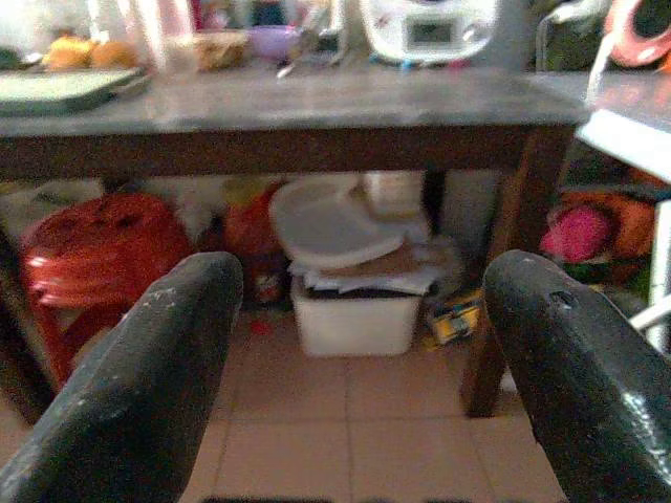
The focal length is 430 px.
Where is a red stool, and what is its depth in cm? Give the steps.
Position in the image: (143, 243)
Edge pixels: (35, 319), (154, 197)
Span in the image = √((154 − 35)² + (319 − 197)²) = 170 px
True span ≈ 33.4 cm
Distance = focal length × true span ÷ span in the image = 430 × 33.4 ÷ 170 = 84.5 cm
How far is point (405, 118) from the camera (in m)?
0.560
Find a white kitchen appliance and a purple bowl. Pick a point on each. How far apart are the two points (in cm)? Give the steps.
White kitchen appliance: pixel (409, 31), depth ≈ 86.4 cm
Purple bowl: pixel (274, 42), depth ≈ 93.0 cm
Gap across the image ≈ 28.6 cm
Depth gap = 93.0 − 86.4 = 6.6 cm
Total distance = √(gap across the image² + depth gap²) = √(28.6² + 6.6²) = 29.4 cm
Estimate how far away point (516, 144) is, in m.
0.587
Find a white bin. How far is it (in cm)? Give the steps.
Position in the image: (339, 327)
Edge pixels: (295, 315), (412, 333)
Span in the image = √((412 − 295)² + (333 − 315)²) = 118 px
True span ≈ 29.9 cm
Distance = focal length × true span ÷ span in the image = 430 × 29.9 ÷ 118 = 109.0 cm
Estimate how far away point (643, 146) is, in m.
0.484
